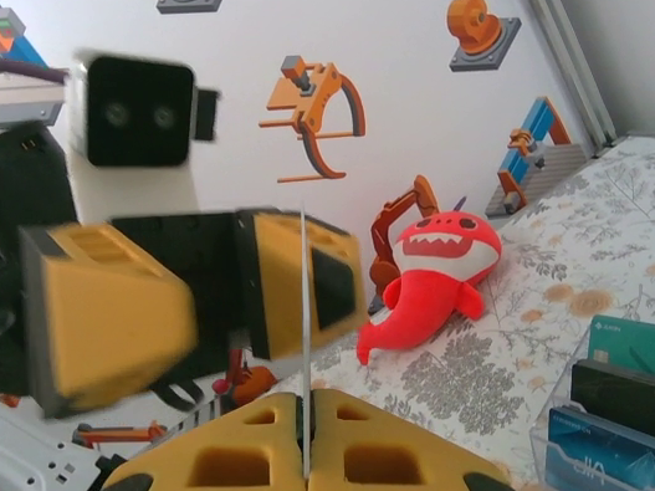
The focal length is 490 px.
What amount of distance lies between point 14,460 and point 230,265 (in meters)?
0.32

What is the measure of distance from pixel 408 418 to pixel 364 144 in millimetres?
397

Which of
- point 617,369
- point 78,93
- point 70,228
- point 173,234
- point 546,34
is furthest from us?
point 546,34

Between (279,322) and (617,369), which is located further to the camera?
(617,369)

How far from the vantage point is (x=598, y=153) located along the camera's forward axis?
79.5 centimetres

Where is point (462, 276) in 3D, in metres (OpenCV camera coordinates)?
(0.159, 0.036, 0.586)

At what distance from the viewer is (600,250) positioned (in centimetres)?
54.8

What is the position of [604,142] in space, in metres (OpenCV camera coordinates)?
(0.439, -0.164, 0.793)

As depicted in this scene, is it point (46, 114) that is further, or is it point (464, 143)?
point (464, 143)

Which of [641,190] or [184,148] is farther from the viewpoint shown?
[641,190]

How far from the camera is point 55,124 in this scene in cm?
62.5

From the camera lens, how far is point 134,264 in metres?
0.13

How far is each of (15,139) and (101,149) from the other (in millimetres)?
76

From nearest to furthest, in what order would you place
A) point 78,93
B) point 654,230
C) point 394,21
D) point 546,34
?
point 78,93, point 654,230, point 394,21, point 546,34

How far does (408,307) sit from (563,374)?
0.734 ft

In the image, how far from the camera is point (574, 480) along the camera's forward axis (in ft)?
1.10

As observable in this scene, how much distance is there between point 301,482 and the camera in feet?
0.20

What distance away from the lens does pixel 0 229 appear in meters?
0.22

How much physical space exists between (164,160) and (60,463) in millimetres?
338

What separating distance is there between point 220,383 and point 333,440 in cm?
73.6

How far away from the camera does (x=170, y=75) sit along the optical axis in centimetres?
18.4

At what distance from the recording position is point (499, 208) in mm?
804

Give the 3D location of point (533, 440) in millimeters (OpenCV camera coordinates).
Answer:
(145, 137, 352)
